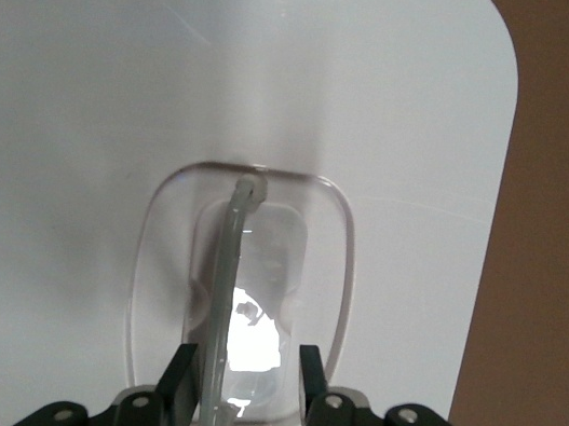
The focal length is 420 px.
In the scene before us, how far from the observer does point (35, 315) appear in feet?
0.546

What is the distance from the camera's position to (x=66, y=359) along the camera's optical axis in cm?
17.1

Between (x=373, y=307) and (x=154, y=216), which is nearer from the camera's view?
(x=154, y=216)

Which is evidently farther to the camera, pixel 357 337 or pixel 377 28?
pixel 357 337

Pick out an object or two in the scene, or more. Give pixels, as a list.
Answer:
- raised clear handle (229, 275)

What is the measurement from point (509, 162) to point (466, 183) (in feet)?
0.684

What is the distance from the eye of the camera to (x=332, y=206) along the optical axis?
187 millimetres

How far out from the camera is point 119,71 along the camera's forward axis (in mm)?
160

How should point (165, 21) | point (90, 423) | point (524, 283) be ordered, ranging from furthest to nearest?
point (524, 283), point (165, 21), point (90, 423)

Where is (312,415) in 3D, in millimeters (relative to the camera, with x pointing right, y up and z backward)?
(7, -54, -109)

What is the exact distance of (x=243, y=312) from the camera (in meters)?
0.189

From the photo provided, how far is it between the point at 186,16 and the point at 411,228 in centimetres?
13.2

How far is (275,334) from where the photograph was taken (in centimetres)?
19.5

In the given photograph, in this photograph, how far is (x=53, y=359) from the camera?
17.0 centimetres

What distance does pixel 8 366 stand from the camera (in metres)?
0.167

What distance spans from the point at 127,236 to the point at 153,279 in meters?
0.022

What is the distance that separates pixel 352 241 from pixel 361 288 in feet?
0.077

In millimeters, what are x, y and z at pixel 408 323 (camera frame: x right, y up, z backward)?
(60, -54, -203)
